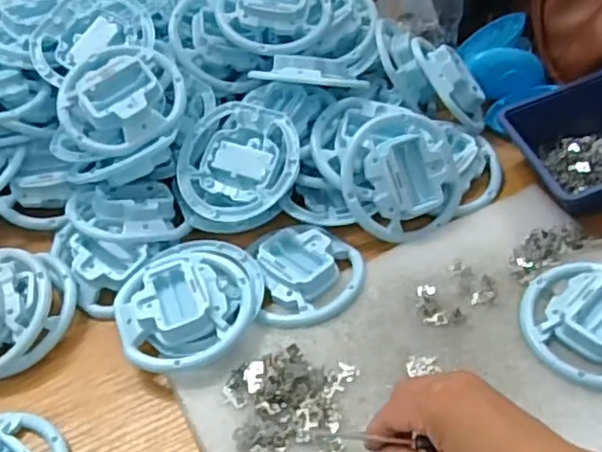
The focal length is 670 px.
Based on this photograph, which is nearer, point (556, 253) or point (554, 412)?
point (554, 412)

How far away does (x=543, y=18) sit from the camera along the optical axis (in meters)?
0.629

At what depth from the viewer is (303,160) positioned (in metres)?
0.566

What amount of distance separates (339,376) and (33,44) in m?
0.384

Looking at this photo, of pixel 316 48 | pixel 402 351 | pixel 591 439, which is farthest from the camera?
pixel 316 48

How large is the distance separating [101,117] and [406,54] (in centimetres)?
26.8

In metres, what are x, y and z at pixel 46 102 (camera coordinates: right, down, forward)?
(-0.222, -0.107, 0.591)

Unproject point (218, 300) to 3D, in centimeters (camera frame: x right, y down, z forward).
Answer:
(-5.9, 5.3, 48.5)

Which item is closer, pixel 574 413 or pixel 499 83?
pixel 574 413

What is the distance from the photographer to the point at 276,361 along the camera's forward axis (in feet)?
1.533

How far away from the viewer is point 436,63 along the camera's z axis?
58.8 centimetres

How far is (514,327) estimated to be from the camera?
0.475 metres

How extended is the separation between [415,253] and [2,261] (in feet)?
1.049

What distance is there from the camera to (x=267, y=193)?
0.531 meters

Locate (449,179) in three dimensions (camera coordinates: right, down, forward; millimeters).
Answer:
(121, -38, 546)

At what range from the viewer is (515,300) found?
48.9cm

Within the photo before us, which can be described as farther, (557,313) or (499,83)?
(499,83)

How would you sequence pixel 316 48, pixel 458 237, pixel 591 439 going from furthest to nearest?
1. pixel 316 48
2. pixel 458 237
3. pixel 591 439

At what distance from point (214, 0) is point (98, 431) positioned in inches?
15.02

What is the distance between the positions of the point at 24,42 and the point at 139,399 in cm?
32.6

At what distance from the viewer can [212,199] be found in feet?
1.812

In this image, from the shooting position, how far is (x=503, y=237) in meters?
0.529

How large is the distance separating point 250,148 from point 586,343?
0.966 ft
